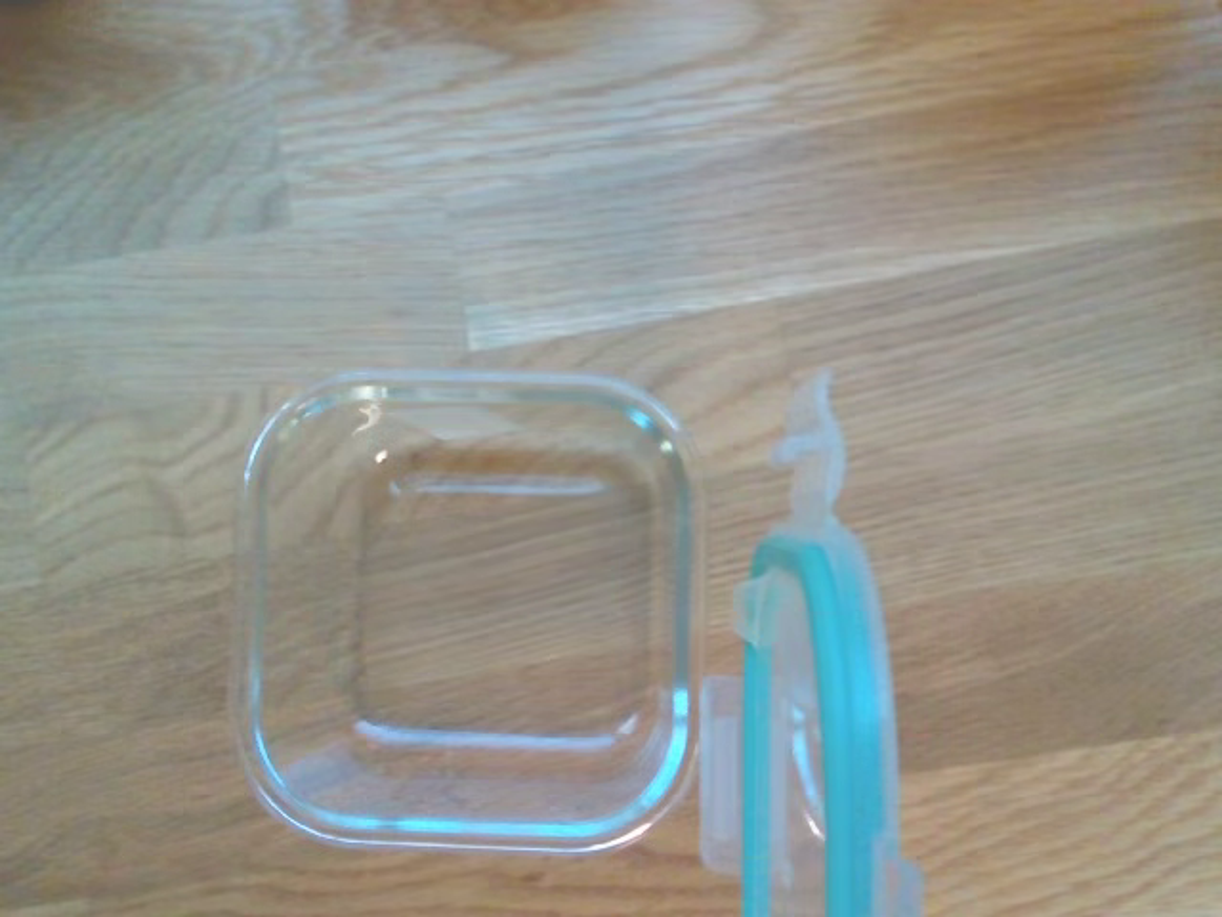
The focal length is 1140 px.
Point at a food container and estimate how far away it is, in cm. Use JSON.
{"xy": [468, 669], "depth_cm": 36.5}
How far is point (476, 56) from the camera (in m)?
0.377
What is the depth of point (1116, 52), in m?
0.363
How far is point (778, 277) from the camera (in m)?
0.366
